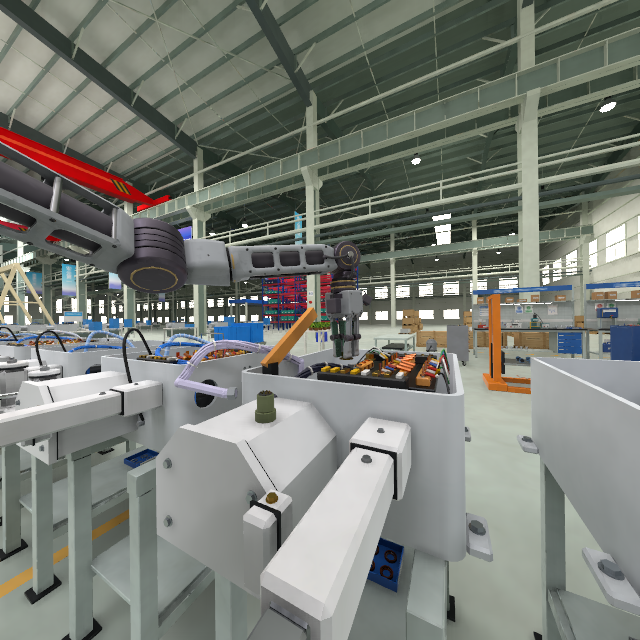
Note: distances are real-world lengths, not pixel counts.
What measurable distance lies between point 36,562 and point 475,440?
294.9cm

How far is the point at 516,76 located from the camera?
987.0 cm

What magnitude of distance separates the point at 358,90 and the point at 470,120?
769.1 cm

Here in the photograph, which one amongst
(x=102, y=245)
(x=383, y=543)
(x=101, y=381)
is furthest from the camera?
(x=383, y=543)

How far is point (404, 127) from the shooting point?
11.97 m

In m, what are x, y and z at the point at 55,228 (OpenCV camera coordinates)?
(-0.335, -0.116, 0.318)

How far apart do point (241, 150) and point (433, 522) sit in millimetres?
26415

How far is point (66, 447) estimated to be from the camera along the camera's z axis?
0.72 m

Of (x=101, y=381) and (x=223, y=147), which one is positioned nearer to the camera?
(x=101, y=381)

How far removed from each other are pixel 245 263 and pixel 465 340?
6.60 m

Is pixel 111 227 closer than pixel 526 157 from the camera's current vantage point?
Yes

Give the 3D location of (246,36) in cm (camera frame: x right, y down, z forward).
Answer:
(-374.9, -1446.0, 1281.8)

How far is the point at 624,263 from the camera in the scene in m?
21.74

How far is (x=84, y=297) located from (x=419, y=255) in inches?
1636.44

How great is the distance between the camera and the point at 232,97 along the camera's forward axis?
1607.2cm

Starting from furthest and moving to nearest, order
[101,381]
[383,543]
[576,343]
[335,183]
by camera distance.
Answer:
[335,183]
[576,343]
[383,543]
[101,381]

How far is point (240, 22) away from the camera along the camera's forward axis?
482.70 inches

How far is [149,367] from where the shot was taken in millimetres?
851

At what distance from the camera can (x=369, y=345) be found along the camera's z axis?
11.12m

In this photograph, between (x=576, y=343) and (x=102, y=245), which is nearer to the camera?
(x=102, y=245)

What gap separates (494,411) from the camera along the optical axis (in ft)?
10.11

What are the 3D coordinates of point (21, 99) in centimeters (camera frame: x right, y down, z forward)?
(-1944.3, -1436.2, 1636.9)

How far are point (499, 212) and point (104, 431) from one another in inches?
554.76
